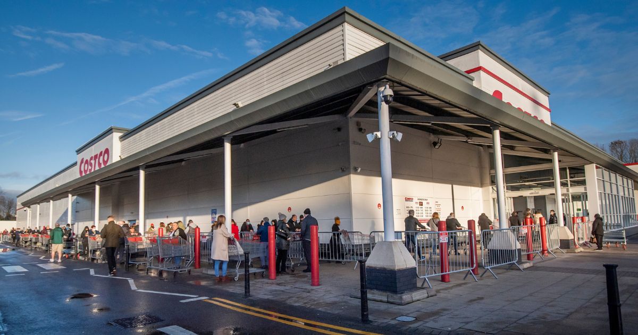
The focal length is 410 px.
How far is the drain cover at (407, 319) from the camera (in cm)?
690.8
